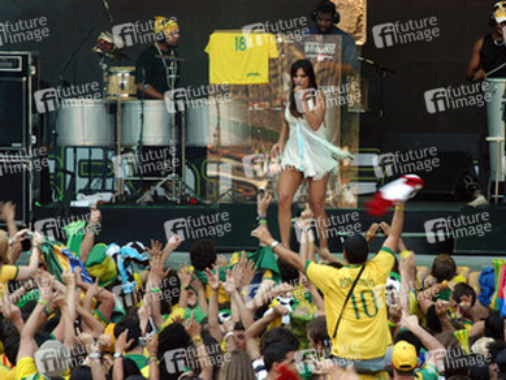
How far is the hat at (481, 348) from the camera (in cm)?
3530.0
